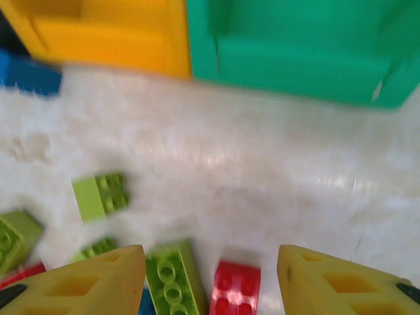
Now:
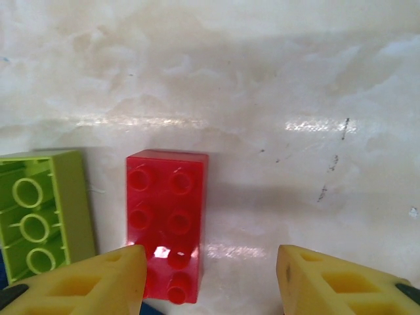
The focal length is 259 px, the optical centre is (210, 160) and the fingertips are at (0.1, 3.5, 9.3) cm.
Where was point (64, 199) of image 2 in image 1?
[190, 278]
